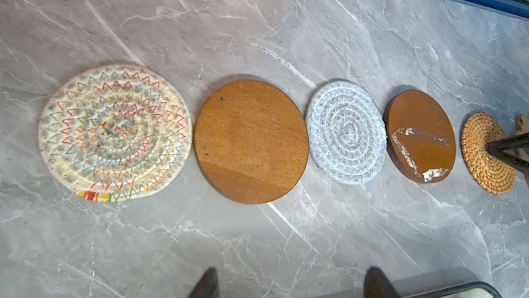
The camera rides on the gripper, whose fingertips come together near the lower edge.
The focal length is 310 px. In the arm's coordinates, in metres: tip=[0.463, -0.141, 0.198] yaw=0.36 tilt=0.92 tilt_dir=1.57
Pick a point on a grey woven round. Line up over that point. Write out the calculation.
Grey woven round: pixel (343, 118)
Spot straight below the gripper: (194, 260)
Offset right in the image ≈ 0.142 m
Offset up in the image ≈ 0.129 m
Image right, in the arm's axes = (cos(yaw), sin(yaw)) = (cos(0.36), sin(0.36)) = (0.936, 0.352)
Image up, in the arm's axes = (-sin(yaw), cos(yaw)) = (-0.352, 0.936)
Move = offset right × image right + offset up × image up = 0.142 × (0.936, 0.352) + 0.129 × (-0.352, 0.936) = (0.088, 0.171) m
New position = tip + move = (0.463, -0.141) + (0.088, 0.171) = (0.551, 0.030) m
Distance to move = √(0.088² + 0.171²) = 0.192 m
Already lined up (within 0.02 m)? 0.192 ≥ 0.02, so no
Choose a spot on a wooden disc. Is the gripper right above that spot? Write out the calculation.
Wooden disc: pixel (251, 133)
Spot straight below the gripper: (194, 260)
Offset right in the image ≈ 0.037 m
Offset up in the image ≈ 0.099 m
Image right, in the arm's axes = (cos(yaw), sin(yaw)) = (cos(0.36), sin(0.36)) = (0.936, 0.352)
Image up, in the arm's axes = (-sin(yaw), cos(yaw)) = (-0.352, 0.936)
Move = offset right × image right + offset up × image up = 0.037 × (0.936, 0.352) + 0.099 × (-0.352, 0.936) = (0.000, 0.106) m
New position = tip + move = (0.463, -0.141) + (0.000, 0.106) = (0.463, -0.035) m
Distance to move = √(0.000² + 0.106²) = 0.106 m
Lined up (within 0.02 m)? 0.106 ≥ 0.02, so no
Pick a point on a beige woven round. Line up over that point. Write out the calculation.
Beige woven round: pixel (496, 175)
Spot straight below the gripper: (194, 260)
Offset right in the image ≈ 0.388 m
Offset up in the image ≈ 0.087 m
Image right, in the arm's axes = (cos(yaw), sin(yaw)) = (cos(0.36), sin(0.36)) = (0.936, 0.352)
Image up, in the arm's axes = (-sin(yaw), cos(yaw)) = (-0.352, 0.936)
Move = offset right × image right + offset up × image up = 0.388 × (0.936, 0.352) + 0.087 × (-0.352, 0.936) = (0.333, 0.218) m
New position = tip + move = (0.463, -0.141) + (0.333, 0.218) = (0.796, 0.077) m
Distance to move = √(0.333² + 0.218²) = 0.398 m
Already lined up (within 0.02 m)? 0.398 ≥ 0.02, so no
